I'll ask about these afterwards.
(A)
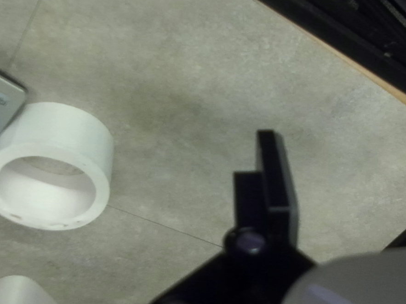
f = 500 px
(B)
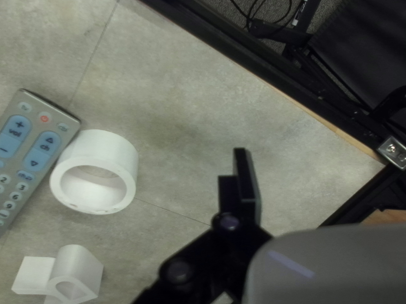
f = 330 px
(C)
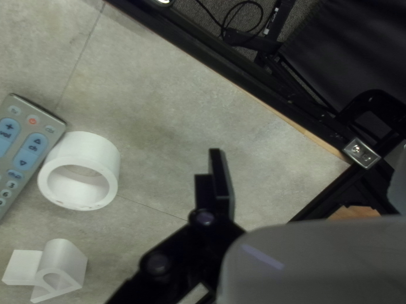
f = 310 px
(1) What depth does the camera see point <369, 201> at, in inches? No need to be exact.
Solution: Its depth is about 13 in.
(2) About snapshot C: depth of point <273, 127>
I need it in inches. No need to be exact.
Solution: Its depth is about 12 in.
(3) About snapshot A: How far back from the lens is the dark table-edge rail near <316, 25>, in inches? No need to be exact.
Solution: Estimated at 10 in.
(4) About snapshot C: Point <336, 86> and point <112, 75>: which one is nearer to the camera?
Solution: It looks like point <112, 75> is nearer.
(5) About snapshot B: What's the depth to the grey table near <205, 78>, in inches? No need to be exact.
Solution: I'd say 10 in.
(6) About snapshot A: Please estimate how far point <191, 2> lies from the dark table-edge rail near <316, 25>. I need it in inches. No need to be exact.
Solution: Estimated: 3 in.
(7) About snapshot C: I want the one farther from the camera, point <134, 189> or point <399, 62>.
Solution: point <399, 62>
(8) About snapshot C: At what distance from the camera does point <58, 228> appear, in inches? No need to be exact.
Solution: It's 14 in away.
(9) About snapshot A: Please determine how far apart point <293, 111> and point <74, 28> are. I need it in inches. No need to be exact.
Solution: Around 5 in, point to point.
